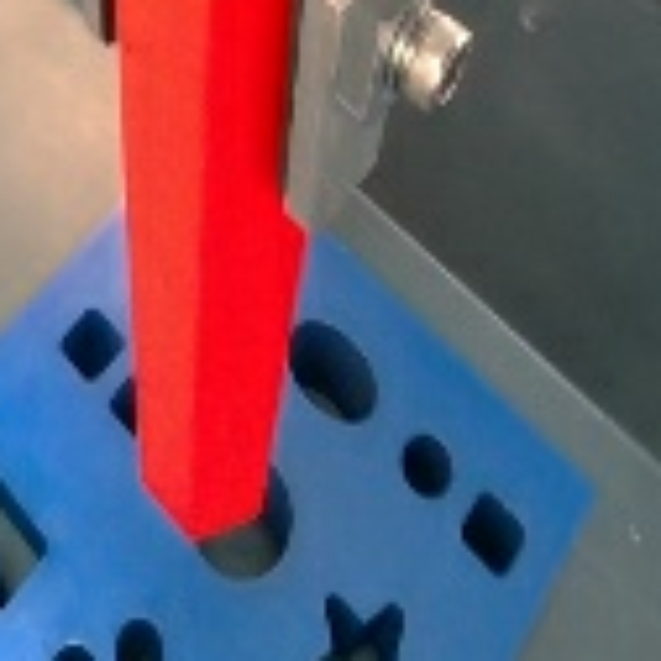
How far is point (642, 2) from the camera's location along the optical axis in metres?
0.350

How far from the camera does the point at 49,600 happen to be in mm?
314

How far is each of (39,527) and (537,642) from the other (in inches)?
8.91

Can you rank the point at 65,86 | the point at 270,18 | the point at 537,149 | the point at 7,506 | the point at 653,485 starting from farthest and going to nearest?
the point at 65,86 → the point at 653,485 → the point at 537,149 → the point at 7,506 → the point at 270,18

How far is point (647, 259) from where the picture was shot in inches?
15.79

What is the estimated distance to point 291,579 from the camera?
33.6 centimetres

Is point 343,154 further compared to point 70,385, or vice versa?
point 70,385

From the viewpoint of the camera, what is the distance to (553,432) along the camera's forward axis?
44.1 centimetres

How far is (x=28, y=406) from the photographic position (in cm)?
34.1

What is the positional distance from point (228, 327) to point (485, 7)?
276 mm

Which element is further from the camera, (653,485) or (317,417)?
(653,485)

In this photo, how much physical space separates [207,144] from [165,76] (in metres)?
0.010

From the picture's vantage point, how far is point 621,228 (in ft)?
1.318

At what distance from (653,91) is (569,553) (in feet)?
0.538

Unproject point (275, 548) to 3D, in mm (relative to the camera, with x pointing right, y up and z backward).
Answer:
(-26, -75, -385)

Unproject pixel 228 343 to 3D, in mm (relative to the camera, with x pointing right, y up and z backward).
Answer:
(-21, -2, -165)

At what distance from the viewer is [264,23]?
11.3 centimetres
